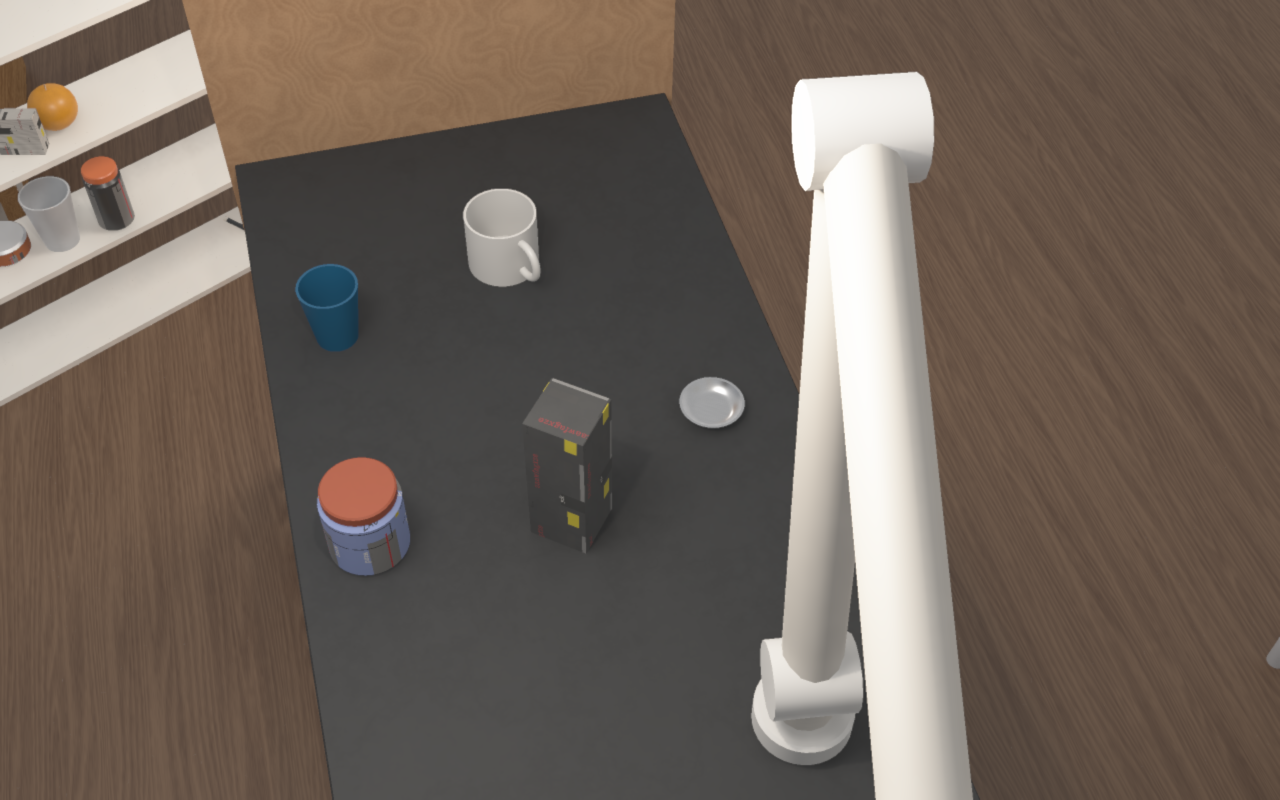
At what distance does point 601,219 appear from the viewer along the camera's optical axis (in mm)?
1968

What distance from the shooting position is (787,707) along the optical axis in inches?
55.19

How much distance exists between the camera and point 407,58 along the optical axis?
1.97 meters

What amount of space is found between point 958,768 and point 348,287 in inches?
43.76

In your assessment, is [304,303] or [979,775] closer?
[304,303]

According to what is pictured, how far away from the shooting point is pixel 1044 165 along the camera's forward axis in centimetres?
304.7

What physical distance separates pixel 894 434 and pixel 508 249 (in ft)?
3.15

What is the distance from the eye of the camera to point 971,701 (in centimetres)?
226.8

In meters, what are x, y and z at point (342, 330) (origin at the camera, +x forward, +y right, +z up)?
(1.783, -0.359, 0.084)

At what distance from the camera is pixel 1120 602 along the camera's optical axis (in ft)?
7.82

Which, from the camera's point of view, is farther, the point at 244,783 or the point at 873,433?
the point at 244,783

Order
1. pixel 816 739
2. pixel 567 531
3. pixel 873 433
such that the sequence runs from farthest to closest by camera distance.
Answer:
pixel 567 531
pixel 816 739
pixel 873 433

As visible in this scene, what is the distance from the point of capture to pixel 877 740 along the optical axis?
0.92 m

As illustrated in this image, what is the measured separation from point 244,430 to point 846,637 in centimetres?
147.1

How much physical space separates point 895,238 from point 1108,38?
2.57m

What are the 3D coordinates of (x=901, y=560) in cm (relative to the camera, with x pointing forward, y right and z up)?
(93.4, 16.5, -10.1)

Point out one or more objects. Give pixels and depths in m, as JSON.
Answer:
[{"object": "jar", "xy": [363, 516], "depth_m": 1.531}, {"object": "mug", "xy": [502, 252], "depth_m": 1.841}]

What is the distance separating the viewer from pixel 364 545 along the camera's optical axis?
1.56 meters
